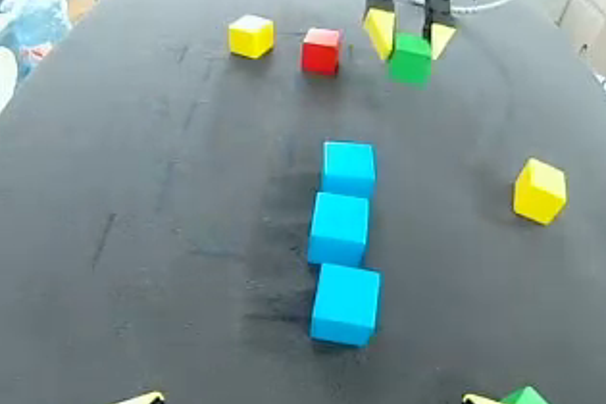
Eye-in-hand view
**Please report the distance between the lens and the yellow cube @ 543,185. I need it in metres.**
0.24 m.

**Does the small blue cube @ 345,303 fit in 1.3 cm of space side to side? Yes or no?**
No.

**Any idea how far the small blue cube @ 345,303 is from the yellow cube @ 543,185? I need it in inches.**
7 in.

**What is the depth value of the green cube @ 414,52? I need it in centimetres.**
27 cm.

